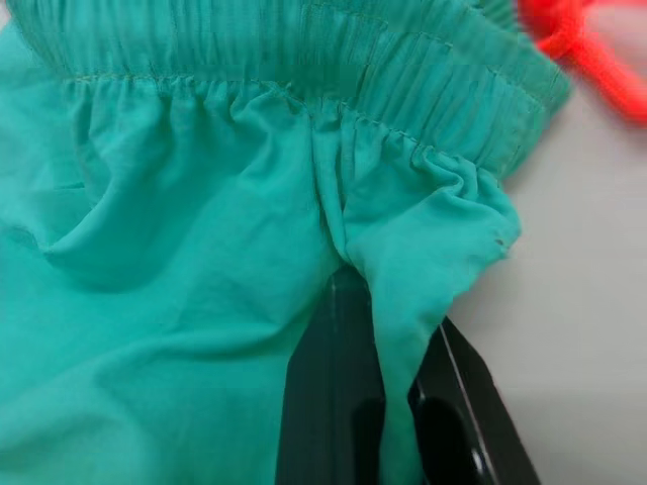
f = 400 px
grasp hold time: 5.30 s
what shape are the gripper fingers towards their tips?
They taper to narrow, blunt tips.
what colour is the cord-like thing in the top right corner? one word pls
Red
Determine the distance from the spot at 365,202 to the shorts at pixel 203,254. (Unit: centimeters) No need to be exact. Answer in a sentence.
The actual distance between the spot at 365,202 and the shorts at pixel 203,254 is close to 4 cm.
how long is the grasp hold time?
5.30 s
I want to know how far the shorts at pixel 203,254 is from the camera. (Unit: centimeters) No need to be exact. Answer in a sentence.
Looking through the camera, the shorts at pixel 203,254 are about 9 cm away.
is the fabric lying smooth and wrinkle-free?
No, it's gathered and creased.
